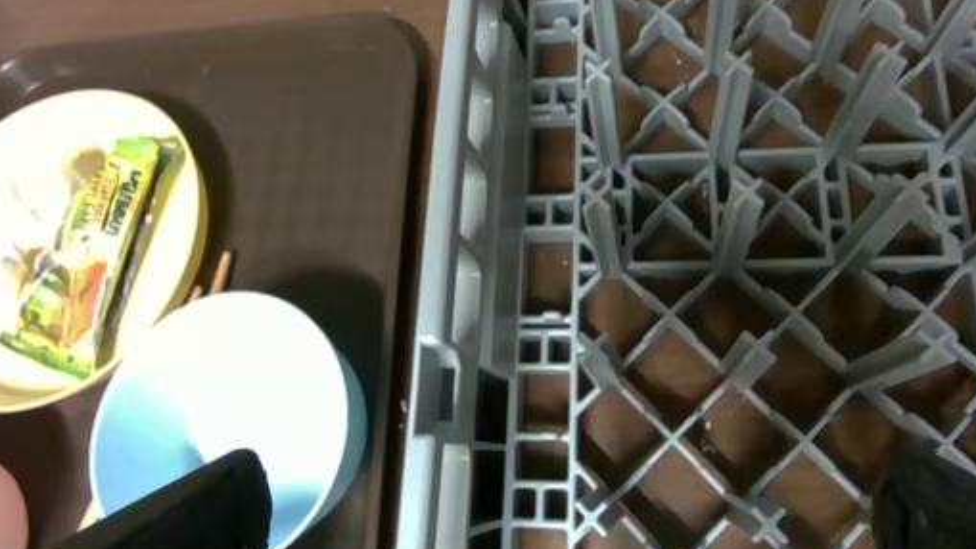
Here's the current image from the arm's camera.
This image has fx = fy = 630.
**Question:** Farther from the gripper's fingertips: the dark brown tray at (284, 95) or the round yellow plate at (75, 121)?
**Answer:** round yellow plate

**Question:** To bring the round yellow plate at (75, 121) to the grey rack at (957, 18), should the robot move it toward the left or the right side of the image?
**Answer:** right

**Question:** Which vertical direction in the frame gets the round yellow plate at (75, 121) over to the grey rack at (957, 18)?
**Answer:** up

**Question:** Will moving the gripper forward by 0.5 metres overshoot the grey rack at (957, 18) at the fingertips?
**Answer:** yes

